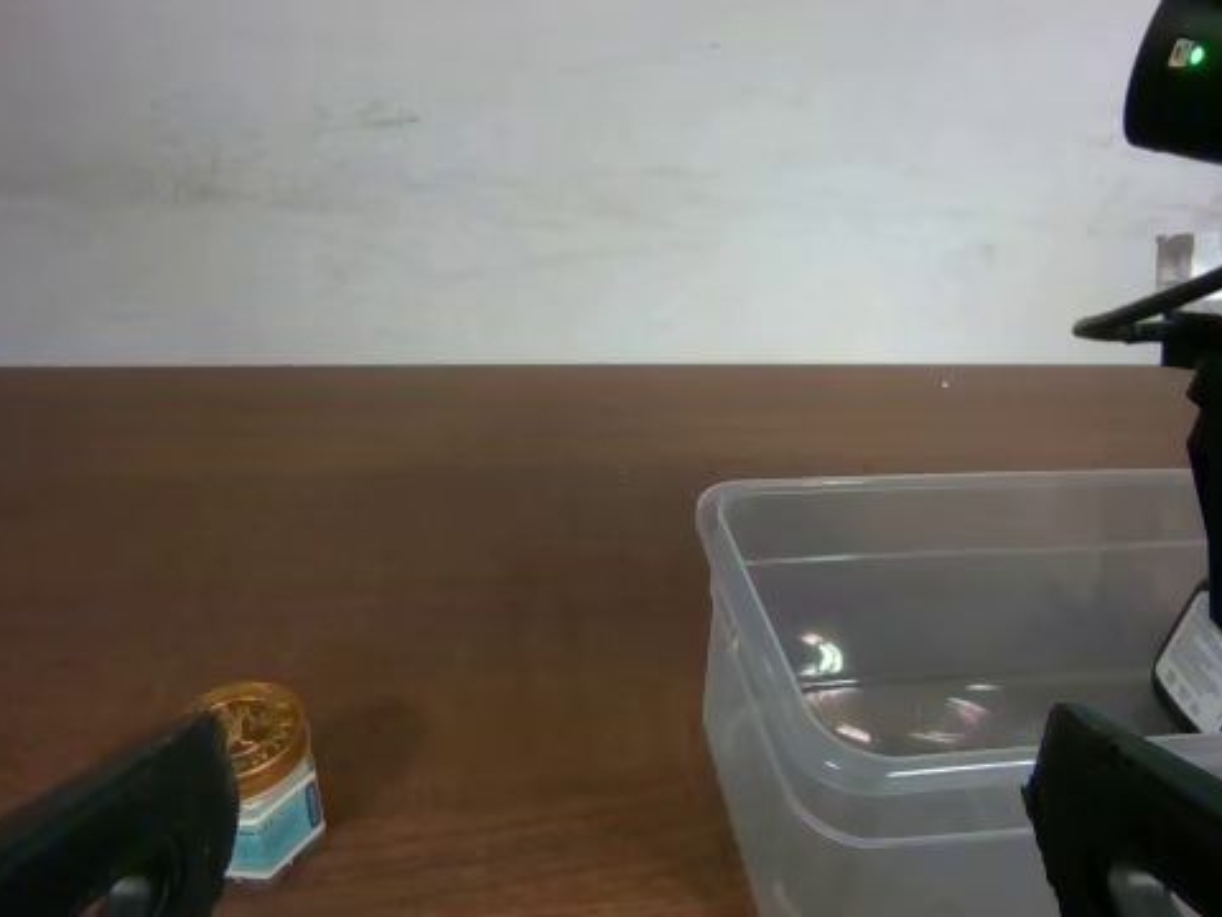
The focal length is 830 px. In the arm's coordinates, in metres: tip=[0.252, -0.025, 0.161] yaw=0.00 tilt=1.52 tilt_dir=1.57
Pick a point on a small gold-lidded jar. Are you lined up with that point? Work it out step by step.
Small gold-lidded jar: at (258, 709)
Going straight down, the gripper lands: below the image
Gap right in the image ≈ -0.107 m
Gap up in the image ≈ 0.114 m
Image right, in the arm's axes = (cos(yaw), sin(yaw)) = (cos(0.00), sin(0.00)) = (1.000, 0.000)
Image up, in the arm's axes = (-sin(yaw), cos(yaw)) = (0.000, 1.000)
Move = gap right * image right + gap up * image up = -0.107 * (1.000, 0.000) + 0.114 * (0.000, 1.000) = (-0.107, 0.114) m
Goal = tip + move = (0.252, -0.025) + (-0.107, 0.114) = (0.145, 0.089) m
Length of the move = sqrt((-0.107)^2 + 0.114^2) = 0.156 m
Lined up (within 0.02 m)? 0.156 >= 0.02, so no
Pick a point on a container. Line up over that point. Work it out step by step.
Container: at (940, 602)
Going straight down, the gripper lands: below the image
Gap right in the image ≈ 0.131 m
Gap up in the image ≈ 0.197 m
Image right, in the arm's axes = (cos(yaw), sin(yaw)) = (cos(0.00), sin(0.00)) = (1.000, 0.000)
Image up, in the arm's axes = (-sin(yaw), cos(yaw)) = (0.000, 1.000)
Move = gap right * image right + gap up * image up = 0.131 * (1.000, 0.000) + 0.197 * (0.000, 1.000) = (0.131, 0.197) m
Goal = tip + move = (0.252, -0.025) + (0.131, 0.197) = (0.383, 0.172) m
Length of the move = sqrt(0.131^2 + 0.197^2) = 0.237 m
Lined up to begin with (within 0.02 m)? 0.237 >= 0.02, so no
